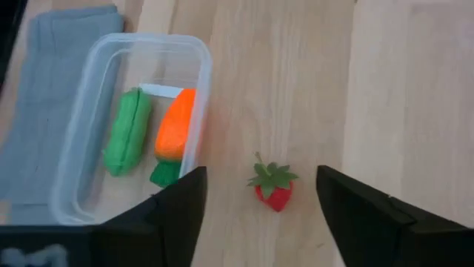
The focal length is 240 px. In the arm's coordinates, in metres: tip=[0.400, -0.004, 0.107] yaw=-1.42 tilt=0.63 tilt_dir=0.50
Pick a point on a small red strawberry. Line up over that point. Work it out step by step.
Small red strawberry: pixel (272, 182)
Going straight down, the gripper lands at: (277, 181)
Offset right in the image ≈ -0.004 m
Offset up in the image ≈ -0.001 m
Image right, in the arm's axes = (cos(yaw), sin(yaw)) = (cos(-1.42), sin(-1.42)) = (0.150, -0.989)
Image up, in the arm's axes = (-sin(yaw), cos(yaw)) = (0.989, 0.150)
Move = offset right × image right + offset up × image up = -0.004 × (0.150, -0.989) + (-0.001) × (0.989, 0.150) = (-0.002, 0.004) m
New position = tip + move = (0.400, -0.004) + (-0.002, 0.004) = (0.398, 0.000) m
Distance to move = √((-0.002)² + 0.004²) = 0.004 m
Lined up before moving (within 0.02 m)? 0.004 < 0.02, so yes
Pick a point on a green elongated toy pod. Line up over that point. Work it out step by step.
Green elongated toy pod: pixel (122, 152)
Going straight down, the gripper lands at: (277, 181)
Offset right in the image ≈ -0.142 m
Offset up in the image ≈ 0.027 m
Image right, in the arm's axes = (cos(yaw), sin(yaw)) = (cos(-1.42), sin(-1.42)) = (0.150, -0.989)
Image up, in the arm's axes = (-sin(yaw), cos(yaw)) = (0.989, 0.150)
Move = offset right × image right + offset up × image up = -0.142 × (0.150, -0.989) + 0.027 × (0.989, 0.150) = (0.005, 0.144) m
New position = tip + move = (0.400, -0.004) + (0.005, 0.144) = (0.405, 0.140) m
Distance to move = √(0.005² + 0.144²) = 0.144 m
Lined up before moving (within 0.02 m)? 0.144 ≥ 0.02, so no
